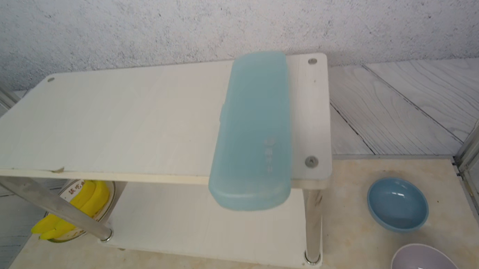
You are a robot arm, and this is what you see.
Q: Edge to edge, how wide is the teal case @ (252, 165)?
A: roughly 3.0 in
